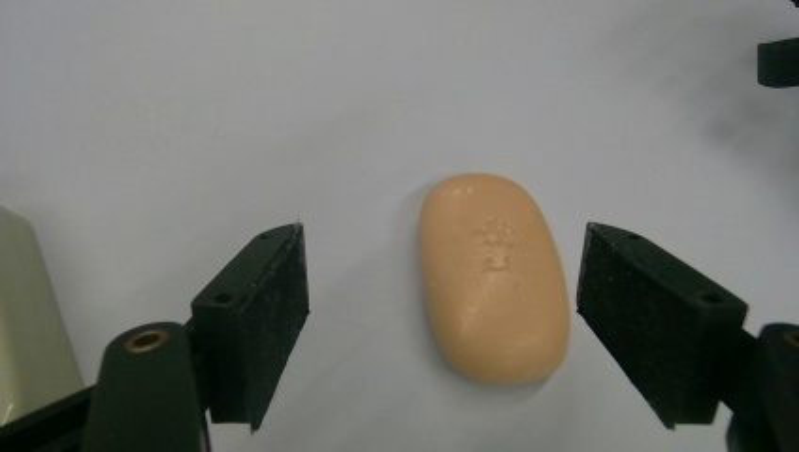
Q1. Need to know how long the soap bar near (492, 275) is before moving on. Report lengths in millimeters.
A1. close to 86 mm

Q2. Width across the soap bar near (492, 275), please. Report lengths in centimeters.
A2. It measures about 5.5 cm.

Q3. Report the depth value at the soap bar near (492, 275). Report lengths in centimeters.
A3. Its depth is about 15.2 cm.

